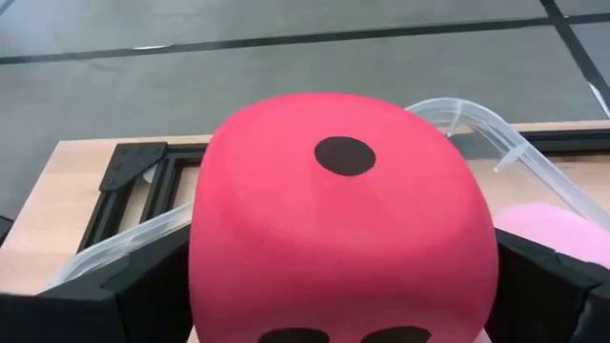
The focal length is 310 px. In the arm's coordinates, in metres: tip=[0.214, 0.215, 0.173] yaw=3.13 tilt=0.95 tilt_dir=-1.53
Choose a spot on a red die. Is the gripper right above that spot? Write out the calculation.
Red die: pixel (343, 219)
Where the gripper would land: (335, 228)
Gap right in the picture ≈ 0.001 m
Gap up in the picture ≈ -0.014 m (measured parallel to the ground, though from here the point appears above the landing spot)
Picture right, in the arm's axes = (cos(yaw), sin(yaw)) = (cos(3.13), sin(3.13)) = (-1.000, 0.012)
Picture up, in the arm's axes = (-sin(yaw), cos(yaw)) = (-0.012, -1.000)
Move = gap right × picture right + gap up × picture up = 0.001 × (-1.000, 0.012) + (-0.014) × (-0.012, -1.000) = (-0.001, 0.014) m
New position = tip + move = (0.214, 0.215) + (-0.001, 0.014) = (0.213, 0.229) m
Length of the move = √((-0.001)² + 0.014²) = 0.014 m
Lined up (within 0.02 m)? 0.014 < 0.02, so yes
